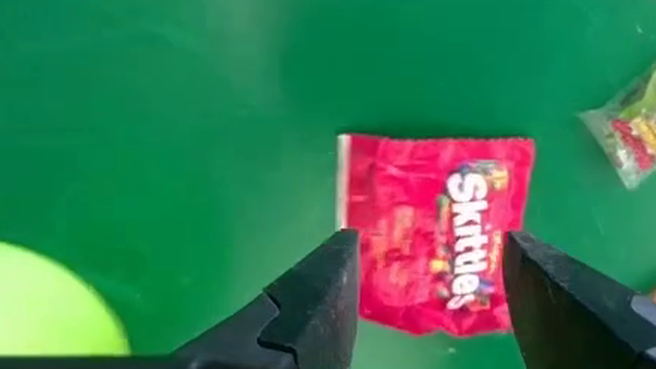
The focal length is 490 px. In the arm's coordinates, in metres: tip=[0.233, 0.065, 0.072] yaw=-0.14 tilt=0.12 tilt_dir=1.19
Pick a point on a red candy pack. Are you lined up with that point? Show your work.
Red candy pack: at (432, 193)
Spot straight below the gripper: (421, 176)
Error right in the picture ≈ 0.005 m
Error up in the picture ≈ -0.007 m
Picture right, in the arm's axes = (cos(yaw), sin(yaw)) = (cos(-0.14), sin(-0.14)) = (0.990, -0.140)
Picture up, in the arm's axes = (-sin(yaw), cos(yaw)) = (0.140, 0.990)
Move = error right × picture right + error up × picture up = 0.005 × (0.990, -0.140) + (-0.007) × (0.140, 0.990) = (0.004, -0.008) m
Target = tip + move = (0.233, 0.065) + (0.004, -0.008) = (0.237, 0.057) m
Distance to move = √(0.004² + (-0.008)²) = 0.009 m
Lined up (within 0.02 m)? 0.009 < 0.02, so yes
